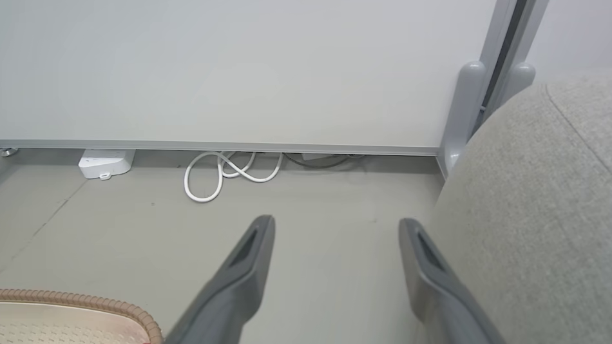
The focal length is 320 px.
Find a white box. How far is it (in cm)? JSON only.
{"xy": [105, 162], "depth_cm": 64.9}
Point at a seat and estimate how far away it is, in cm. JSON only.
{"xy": [605, 238], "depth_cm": 13.6}
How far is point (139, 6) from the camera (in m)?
0.447
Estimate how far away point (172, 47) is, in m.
0.489
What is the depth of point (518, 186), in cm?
19.5
